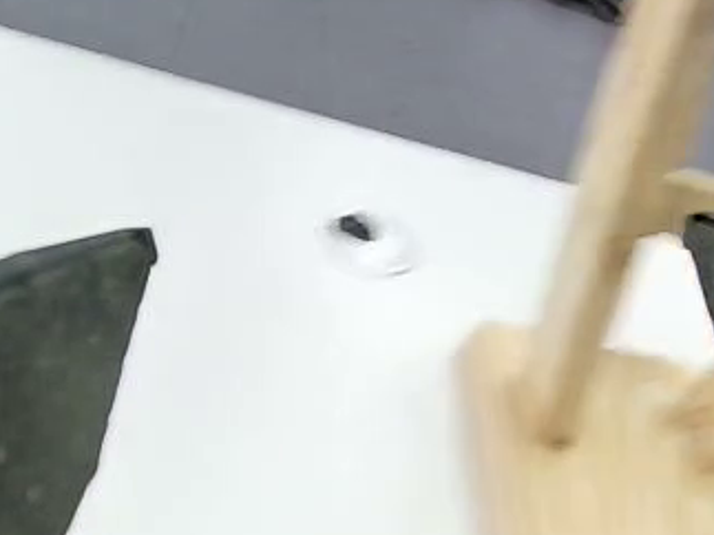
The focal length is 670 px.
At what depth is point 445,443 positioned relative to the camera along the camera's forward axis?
320 mm

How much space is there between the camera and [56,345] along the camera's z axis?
7.7cm

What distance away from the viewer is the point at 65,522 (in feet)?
0.262

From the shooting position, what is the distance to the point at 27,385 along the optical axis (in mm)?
71

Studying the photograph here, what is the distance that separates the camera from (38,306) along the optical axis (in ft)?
0.238

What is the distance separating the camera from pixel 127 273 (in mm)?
94

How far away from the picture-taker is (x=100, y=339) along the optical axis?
0.284 ft
